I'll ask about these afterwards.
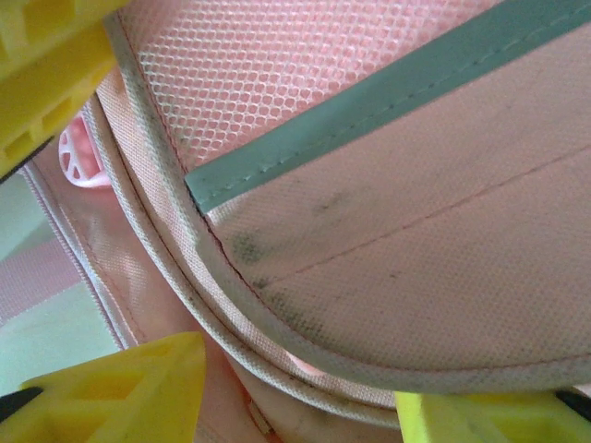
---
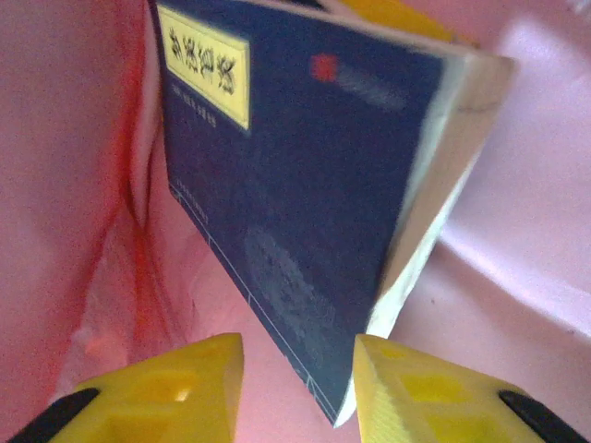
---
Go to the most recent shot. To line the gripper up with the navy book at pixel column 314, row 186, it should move 0.2 inches right and 1.3 inches up.
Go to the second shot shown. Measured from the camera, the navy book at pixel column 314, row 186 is 4.4 inches away.
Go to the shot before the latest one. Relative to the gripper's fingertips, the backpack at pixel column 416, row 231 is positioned 0.9 inches right, 1.5 inches up and 0.2 inches back.
